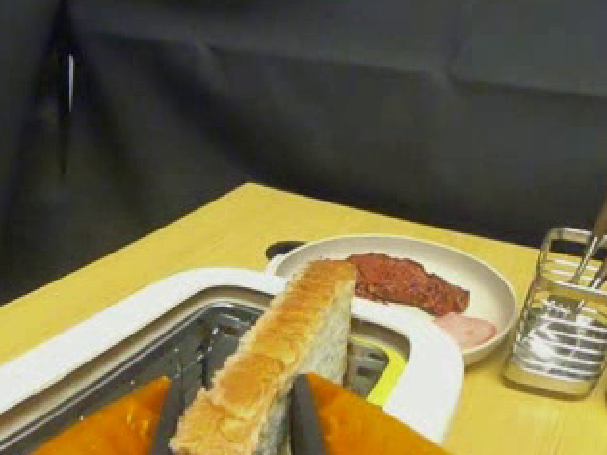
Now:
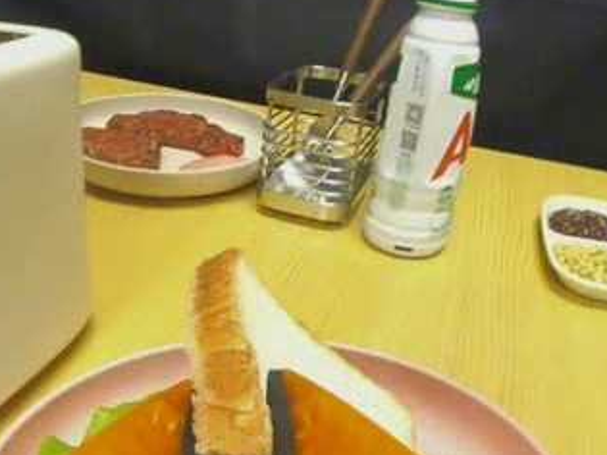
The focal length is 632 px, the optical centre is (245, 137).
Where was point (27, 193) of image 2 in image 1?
out of view
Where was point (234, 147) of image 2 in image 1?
[460, 303]
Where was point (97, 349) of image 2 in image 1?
out of view
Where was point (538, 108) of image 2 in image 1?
out of view
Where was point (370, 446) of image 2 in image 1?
on the gripper
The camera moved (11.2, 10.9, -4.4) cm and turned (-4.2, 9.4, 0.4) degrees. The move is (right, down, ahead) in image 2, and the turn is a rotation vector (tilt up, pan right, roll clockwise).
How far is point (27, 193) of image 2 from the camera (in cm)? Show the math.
Same point in image 1: out of view, so can't triangulate
Depth: about 23.8 cm
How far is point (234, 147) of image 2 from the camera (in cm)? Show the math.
Same point in image 1: (460, 303)
Lens distortion: too large to triangulate
Depth: about 55.9 cm
